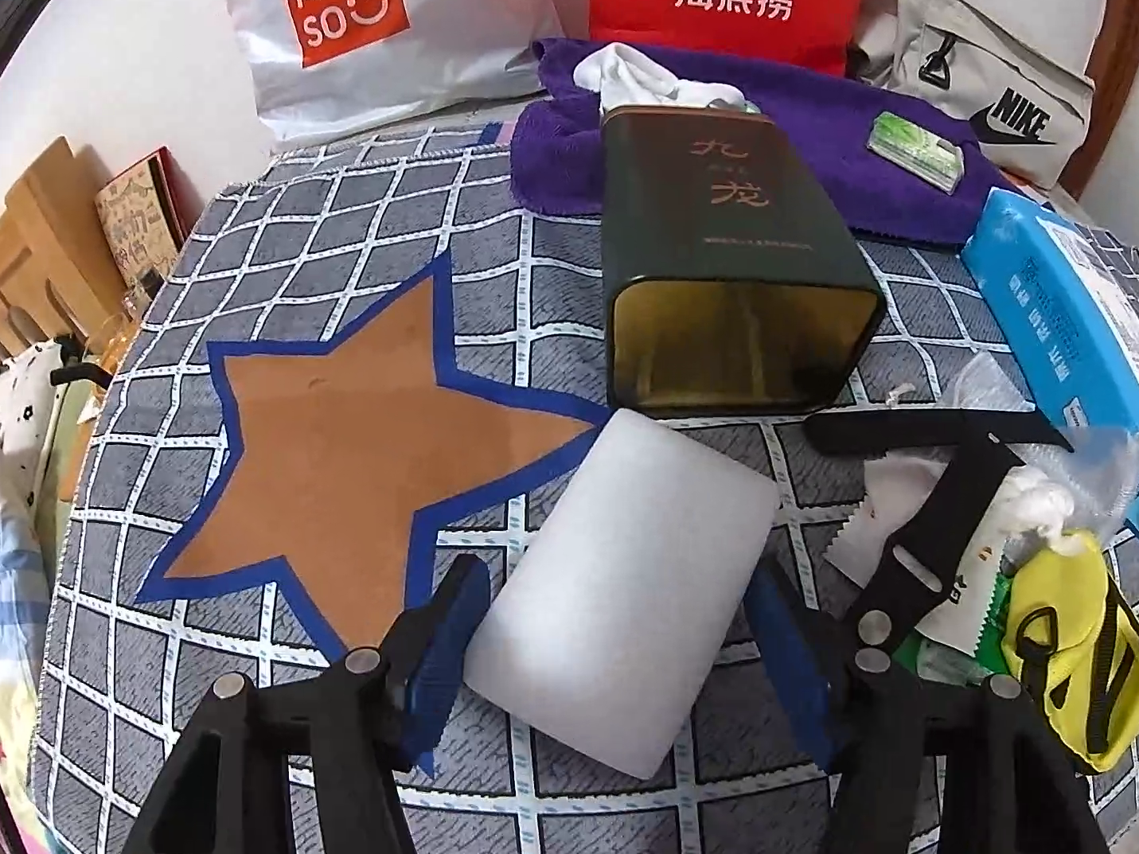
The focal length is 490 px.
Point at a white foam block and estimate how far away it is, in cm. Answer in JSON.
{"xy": [633, 587], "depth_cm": 10.6}
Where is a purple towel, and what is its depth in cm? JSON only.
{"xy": [832, 126], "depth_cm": 30.1}
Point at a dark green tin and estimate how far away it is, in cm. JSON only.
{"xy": [728, 261], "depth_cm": 11.6}
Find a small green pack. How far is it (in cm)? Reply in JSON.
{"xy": [915, 146], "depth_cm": 26.4}
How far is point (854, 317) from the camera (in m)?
0.125
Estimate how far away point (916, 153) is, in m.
0.262
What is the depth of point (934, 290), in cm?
20.8
